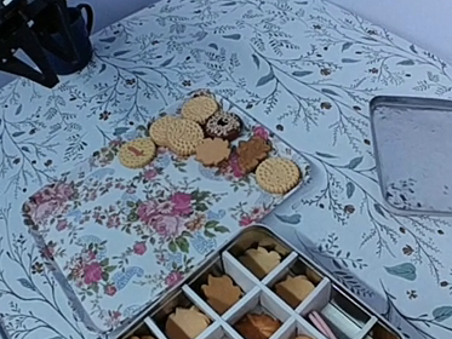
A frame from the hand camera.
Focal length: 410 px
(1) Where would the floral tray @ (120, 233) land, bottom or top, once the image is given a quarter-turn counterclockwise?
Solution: bottom
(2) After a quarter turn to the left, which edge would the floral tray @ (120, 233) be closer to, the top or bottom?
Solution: bottom
